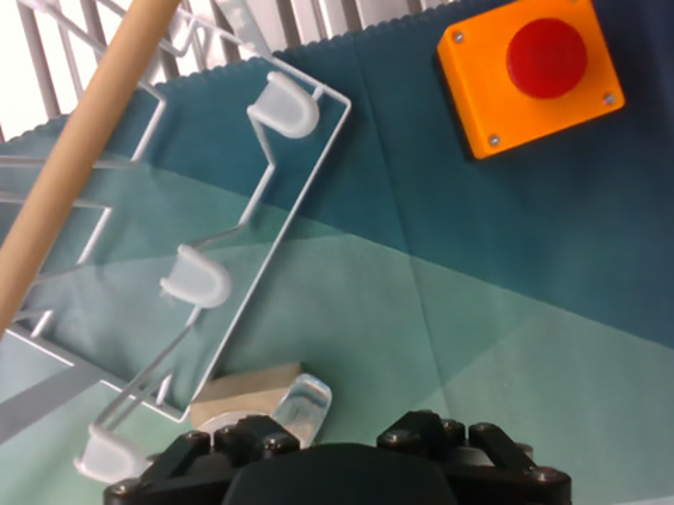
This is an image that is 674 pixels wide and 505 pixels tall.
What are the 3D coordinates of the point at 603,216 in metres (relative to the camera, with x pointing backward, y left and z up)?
(-0.404, -0.171, 0.023)

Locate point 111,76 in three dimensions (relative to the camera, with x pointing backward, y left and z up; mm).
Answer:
(-224, 79, 62)

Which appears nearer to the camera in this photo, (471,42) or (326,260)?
(471,42)

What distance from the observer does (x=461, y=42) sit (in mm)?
337

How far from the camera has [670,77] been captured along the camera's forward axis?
0.397 m

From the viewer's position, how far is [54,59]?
0.406 metres

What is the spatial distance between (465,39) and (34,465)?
37.6cm

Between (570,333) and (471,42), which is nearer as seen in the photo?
(471,42)

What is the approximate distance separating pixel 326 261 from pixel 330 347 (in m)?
0.056

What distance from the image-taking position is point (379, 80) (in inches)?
15.80

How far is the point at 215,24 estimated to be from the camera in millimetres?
402

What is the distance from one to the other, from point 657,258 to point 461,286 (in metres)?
0.127

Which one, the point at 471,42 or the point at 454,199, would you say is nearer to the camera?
the point at 471,42

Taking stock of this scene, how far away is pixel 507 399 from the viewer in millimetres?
414

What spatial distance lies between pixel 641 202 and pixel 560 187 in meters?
0.052

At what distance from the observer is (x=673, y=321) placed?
0.408m

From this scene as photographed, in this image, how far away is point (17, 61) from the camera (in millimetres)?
406

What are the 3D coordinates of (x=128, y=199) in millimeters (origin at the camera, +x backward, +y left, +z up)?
(-409, 133, 34)

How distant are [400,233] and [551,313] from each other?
0.362 ft

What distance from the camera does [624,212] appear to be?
404mm

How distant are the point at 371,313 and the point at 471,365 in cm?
7.3
